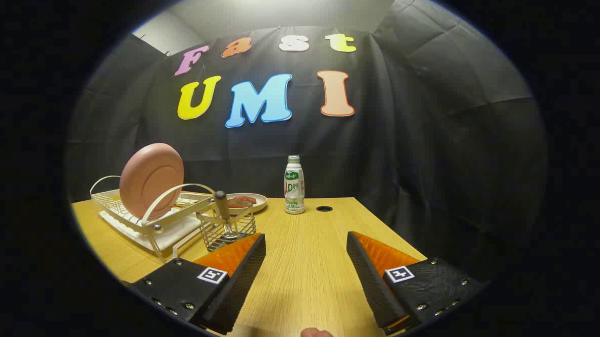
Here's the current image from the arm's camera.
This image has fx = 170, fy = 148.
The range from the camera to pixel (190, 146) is 73 cm.
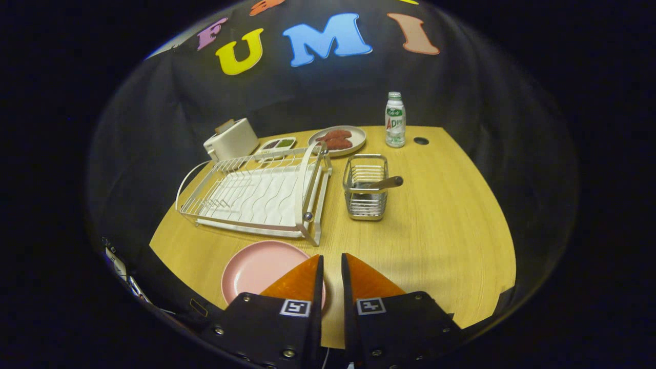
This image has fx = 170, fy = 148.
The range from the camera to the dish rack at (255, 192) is 42 cm.
